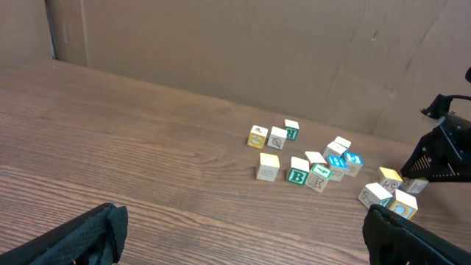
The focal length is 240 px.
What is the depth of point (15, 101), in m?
0.427
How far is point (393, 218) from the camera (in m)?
0.075
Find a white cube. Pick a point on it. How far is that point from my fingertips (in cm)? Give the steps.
Where the fingertips would meet: pixel (234, 218), depth ≈ 9.5 cm
White cube: pixel (375, 195), depth ≈ 36.0 cm
Ahead = object depth − fingertip depth = 36.0 − 9.5 = 26.5 cm
Right of the fingertips ≈ 21.2 cm
Down from the fingertips ≈ 6.0 cm
Distance = √(ahead² + right² + down²) = √(26.5² + 21.2² + 6.0²) = 34.5 cm
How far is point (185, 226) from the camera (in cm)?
28.1
